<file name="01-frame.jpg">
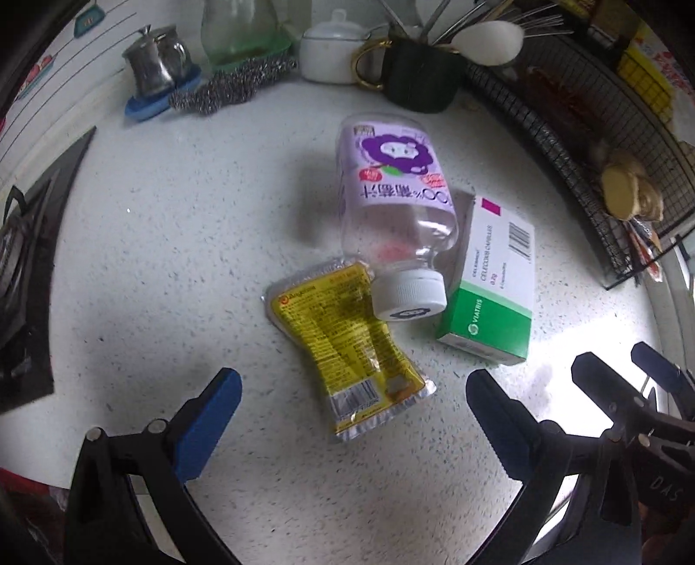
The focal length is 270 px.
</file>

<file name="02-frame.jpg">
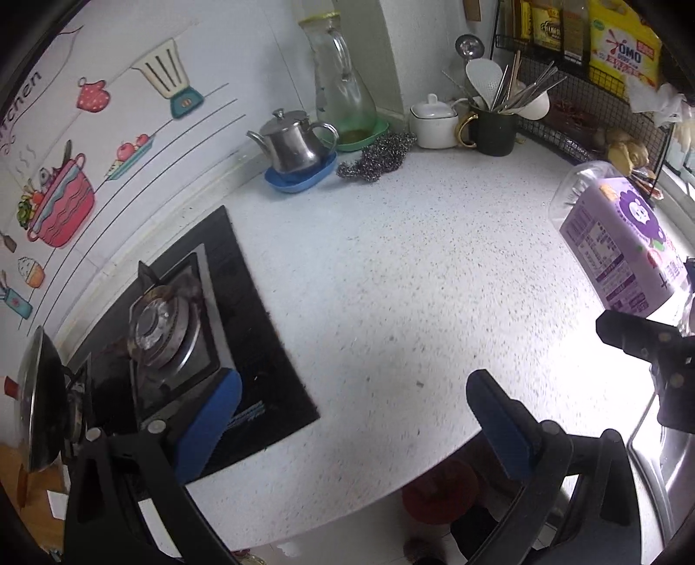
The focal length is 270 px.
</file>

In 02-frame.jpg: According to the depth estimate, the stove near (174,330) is 28.1 centimetres from the camera.
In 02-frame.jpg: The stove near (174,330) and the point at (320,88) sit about 42.8 centimetres from each other.
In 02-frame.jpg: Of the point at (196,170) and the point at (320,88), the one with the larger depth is the point at (196,170).
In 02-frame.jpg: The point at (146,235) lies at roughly 42.1 centimetres from the camera.
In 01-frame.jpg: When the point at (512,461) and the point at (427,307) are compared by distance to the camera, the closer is the point at (512,461).
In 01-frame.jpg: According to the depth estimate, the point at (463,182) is 20.2 centimetres from the camera.
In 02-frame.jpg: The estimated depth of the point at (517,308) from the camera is 23.5 centimetres.
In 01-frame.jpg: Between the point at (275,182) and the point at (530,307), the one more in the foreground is the point at (530,307).
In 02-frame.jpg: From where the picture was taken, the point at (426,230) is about 31.0 centimetres away.
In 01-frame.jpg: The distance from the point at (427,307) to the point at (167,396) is 16.6 centimetres.
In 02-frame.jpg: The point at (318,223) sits 35.7 centimetres from the camera.
